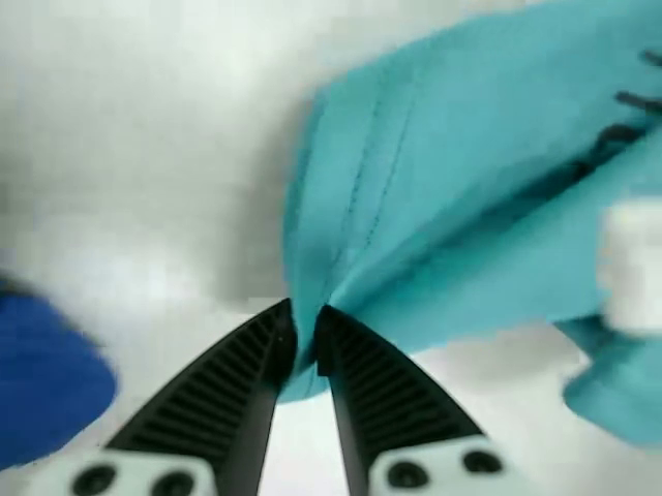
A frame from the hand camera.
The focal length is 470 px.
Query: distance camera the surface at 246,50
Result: 10.2 centimetres
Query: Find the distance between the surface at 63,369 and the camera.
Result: 13.0 centimetres
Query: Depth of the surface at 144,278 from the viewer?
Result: 13.3 centimetres
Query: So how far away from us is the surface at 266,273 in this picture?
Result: 13.3 centimetres
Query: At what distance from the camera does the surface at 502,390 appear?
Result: 15.9 centimetres
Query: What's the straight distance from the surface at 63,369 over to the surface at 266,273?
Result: 6.2 centimetres
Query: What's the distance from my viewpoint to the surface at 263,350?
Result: 10.6 centimetres
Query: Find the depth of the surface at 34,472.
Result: 17.7 centimetres
